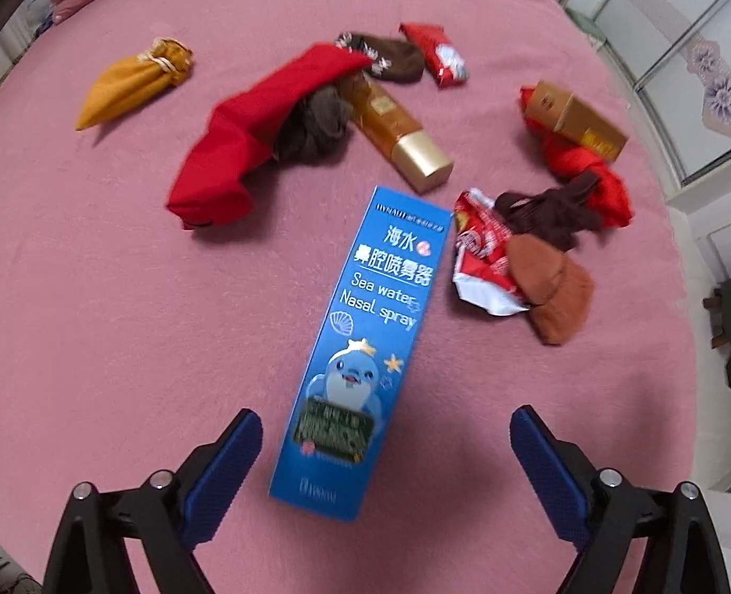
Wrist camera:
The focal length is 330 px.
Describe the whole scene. A blue box with a cartoon sea animal on it lies on a pink cloth-like surface, between the two dark jaws of a gripper. Beyond it are scattered a yellow pouch, a bottle, a small brown box, red packets and bits of fabric. A pale floor and white panels with a flower pattern show at the right edge.
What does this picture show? It shows a gripper's view of assorted small items, including a blue box, spread out on a pink surface.
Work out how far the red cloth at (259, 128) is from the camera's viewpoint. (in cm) From the look of it, the red cloth at (259, 128) is 16.5 cm from the camera.
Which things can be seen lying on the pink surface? A blue nasal spray box, a gold-capped bottle, a small brown box, a yellow pouch, red wrappers, and several pieces of red, brown and dark fabric.
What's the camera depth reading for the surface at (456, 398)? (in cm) The camera depth at the surface at (456, 398) is 18.6 cm.
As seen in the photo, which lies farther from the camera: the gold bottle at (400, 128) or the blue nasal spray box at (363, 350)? As for the gold bottle at (400, 128) and the blue nasal spray box at (363, 350), the farther away is the gold bottle.
